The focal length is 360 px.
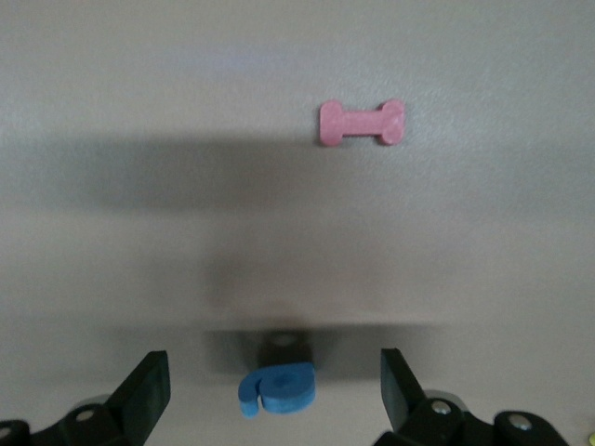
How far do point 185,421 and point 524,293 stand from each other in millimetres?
165

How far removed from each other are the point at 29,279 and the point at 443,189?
18.2 centimetres

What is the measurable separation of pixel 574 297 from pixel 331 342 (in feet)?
0.348

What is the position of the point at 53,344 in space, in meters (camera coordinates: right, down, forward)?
(-0.113, 0.055, 0.164)

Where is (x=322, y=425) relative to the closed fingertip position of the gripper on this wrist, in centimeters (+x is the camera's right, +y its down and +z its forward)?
(2.1, 3.5, 0.5)

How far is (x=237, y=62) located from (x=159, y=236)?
77mm

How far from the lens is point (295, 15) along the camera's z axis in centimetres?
13.3

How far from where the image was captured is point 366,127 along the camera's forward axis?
5.41 inches

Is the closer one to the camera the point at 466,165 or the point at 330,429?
the point at 466,165

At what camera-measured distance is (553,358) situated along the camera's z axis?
0.159 metres

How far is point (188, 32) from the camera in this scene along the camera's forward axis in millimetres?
135

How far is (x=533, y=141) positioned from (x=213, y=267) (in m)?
0.139

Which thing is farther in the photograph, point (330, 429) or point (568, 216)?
point (330, 429)

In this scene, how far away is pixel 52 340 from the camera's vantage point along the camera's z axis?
0.163 m

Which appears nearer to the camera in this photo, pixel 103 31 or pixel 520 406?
pixel 103 31

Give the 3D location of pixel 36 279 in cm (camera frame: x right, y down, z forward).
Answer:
(-11.6, 2.4, 15.7)

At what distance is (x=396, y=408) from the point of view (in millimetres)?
124

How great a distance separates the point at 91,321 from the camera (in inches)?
6.34

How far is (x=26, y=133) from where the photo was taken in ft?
0.474

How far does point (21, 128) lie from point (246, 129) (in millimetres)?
92

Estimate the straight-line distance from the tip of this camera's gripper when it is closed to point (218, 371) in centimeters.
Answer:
2.8

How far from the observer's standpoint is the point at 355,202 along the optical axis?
0.483 feet

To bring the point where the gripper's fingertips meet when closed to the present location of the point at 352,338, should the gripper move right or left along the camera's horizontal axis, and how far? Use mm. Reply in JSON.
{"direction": "right", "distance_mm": 34}

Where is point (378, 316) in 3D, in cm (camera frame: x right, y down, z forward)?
(3.5, 4.0, 15.7)

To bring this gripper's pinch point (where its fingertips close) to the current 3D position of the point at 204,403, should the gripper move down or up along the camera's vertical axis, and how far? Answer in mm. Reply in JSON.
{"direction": "down", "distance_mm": 25}
